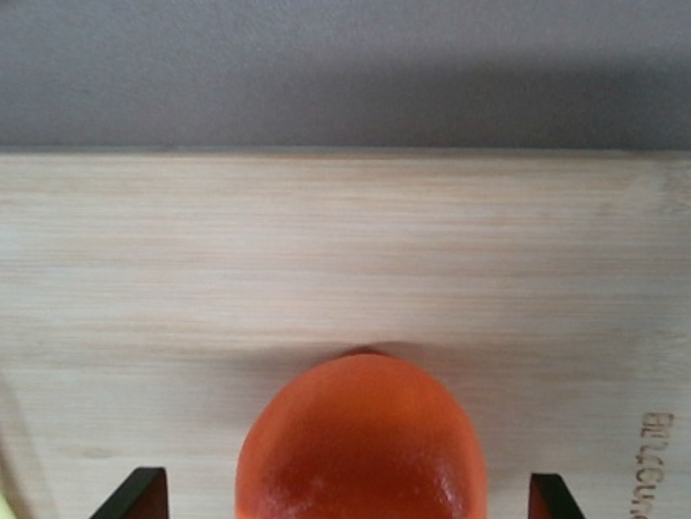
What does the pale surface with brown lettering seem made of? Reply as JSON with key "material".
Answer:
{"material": "wood"}
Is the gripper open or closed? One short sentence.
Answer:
The gripper is open.
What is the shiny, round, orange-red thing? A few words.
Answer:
a round fruit, or a toy one
